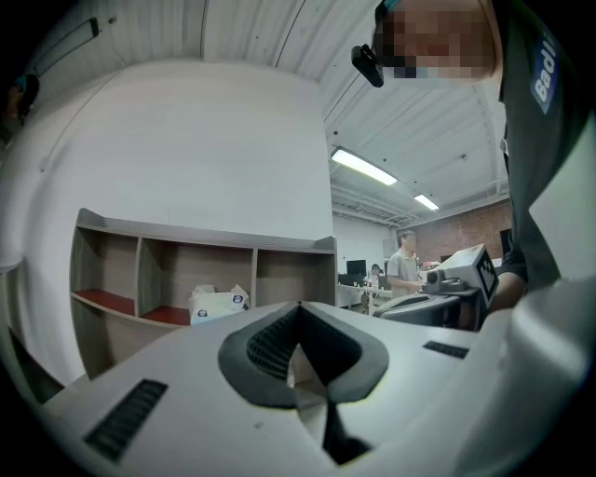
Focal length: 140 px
[INFO] camera range to the spot at pixel column 228, row 130: 0.515 meters
[INFO] estimated depth of the spot at pixel column 264, row 109: 0.613 meters
[INFO] Euclidean the spot at pixel column 363, row 147–the spot at pixel column 297, row 252: 2.273 meters
[INFO] the spot at pixel column 297, row 252/the spot at pixel column 363, row 147 closer to camera: the spot at pixel column 297, row 252
[INFO] depth reading for the spot at pixel column 215, row 269: 0.413 meters
